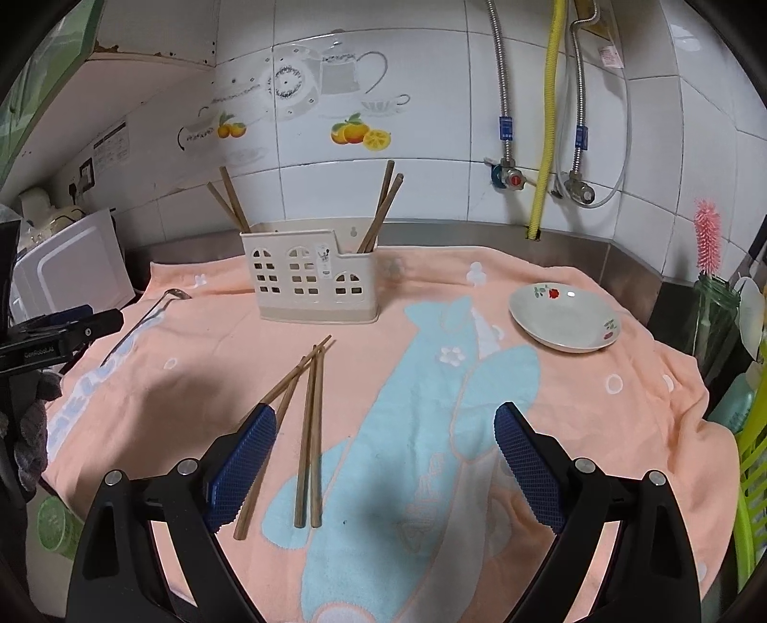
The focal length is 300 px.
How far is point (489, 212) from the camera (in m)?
0.47
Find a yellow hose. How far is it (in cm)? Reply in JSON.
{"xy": [552, 113], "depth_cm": 31.4}
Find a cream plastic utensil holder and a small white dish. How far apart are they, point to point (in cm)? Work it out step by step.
Cream plastic utensil holder: pixel (307, 269), depth ~ 38.7 cm
Small white dish: pixel (568, 318), depth ~ 40.6 cm
Offset in the image plane ~ 40.5 cm
Depth offset = 40.6 - 38.7 = 1.9 cm
Straight-line distance = sqrt(offset in the image plane**2 + depth offset**2) = sqrt(40.5**2 + 1.9**2) = 40.5 cm
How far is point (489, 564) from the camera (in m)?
0.16
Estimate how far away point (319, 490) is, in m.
0.22
